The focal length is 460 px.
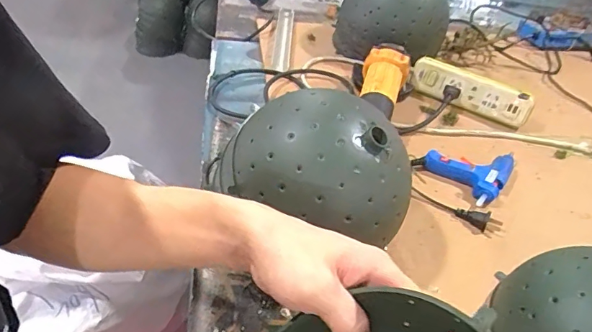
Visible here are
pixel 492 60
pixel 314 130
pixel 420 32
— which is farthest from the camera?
pixel 492 60

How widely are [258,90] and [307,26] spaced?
0.295m

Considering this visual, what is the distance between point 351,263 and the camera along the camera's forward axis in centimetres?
28.9

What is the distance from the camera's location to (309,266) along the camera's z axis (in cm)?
28.1

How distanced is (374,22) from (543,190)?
0.410 metres

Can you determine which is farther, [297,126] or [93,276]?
[93,276]

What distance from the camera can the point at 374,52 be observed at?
728 mm

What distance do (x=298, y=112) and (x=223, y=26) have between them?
0.606 meters

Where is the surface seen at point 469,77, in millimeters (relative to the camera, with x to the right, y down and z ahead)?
(292, -150, 773)

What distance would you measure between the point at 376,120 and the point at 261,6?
0.727 metres

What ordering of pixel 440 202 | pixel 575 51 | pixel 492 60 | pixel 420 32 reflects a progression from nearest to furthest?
pixel 440 202 → pixel 420 32 → pixel 492 60 → pixel 575 51

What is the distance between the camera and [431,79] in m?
0.810

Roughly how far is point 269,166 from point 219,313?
0.513 ft

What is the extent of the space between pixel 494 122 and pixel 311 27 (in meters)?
0.447

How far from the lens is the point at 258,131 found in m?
0.463

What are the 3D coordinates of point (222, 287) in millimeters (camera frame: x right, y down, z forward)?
(-78, 128, 484)

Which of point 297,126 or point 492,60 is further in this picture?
point 492,60

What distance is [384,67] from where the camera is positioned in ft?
2.343

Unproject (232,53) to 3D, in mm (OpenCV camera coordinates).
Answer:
(-123, -221, 899)

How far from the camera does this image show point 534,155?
28.78 inches

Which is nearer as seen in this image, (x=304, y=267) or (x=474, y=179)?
(x=304, y=267)

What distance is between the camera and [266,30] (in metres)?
0.966

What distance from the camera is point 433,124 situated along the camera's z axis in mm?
751
